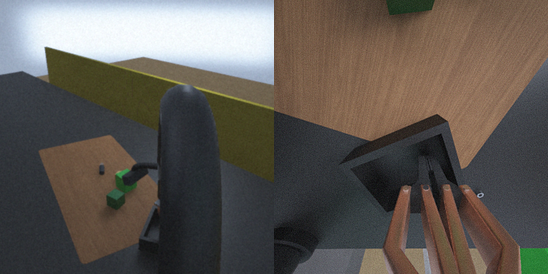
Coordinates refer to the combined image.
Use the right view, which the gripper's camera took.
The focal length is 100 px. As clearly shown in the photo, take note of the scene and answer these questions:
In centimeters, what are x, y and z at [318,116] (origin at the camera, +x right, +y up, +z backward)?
(-10.1, 2.2, -11.2)

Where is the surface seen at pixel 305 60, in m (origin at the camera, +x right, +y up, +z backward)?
(-0.094, 0.069, -0.092)

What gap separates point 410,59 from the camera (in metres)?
0.094

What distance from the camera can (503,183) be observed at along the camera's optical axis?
0.164 meters

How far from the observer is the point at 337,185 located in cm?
15.3

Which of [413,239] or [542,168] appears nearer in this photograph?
[542,168]

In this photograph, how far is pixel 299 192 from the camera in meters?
0.156

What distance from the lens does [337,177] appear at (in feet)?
0.482

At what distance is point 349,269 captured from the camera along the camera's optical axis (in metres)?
0.924

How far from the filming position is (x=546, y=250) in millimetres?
1138

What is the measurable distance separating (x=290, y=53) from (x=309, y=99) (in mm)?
39

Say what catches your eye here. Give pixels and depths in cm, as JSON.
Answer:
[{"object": "nut", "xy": [479, 194], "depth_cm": 16.3}, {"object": "tray", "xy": [402, 162], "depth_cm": 13.6}]

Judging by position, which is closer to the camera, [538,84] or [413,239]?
[538,84]

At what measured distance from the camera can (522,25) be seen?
0.287 feet

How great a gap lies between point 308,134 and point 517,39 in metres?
0.232

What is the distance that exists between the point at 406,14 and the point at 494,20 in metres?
0.074

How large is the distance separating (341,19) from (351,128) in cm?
9.3

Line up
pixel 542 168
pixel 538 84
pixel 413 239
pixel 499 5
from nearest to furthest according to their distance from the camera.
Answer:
pixel 499 5 < pixel 538 84 < pixel 542 168 < pixel 413 239
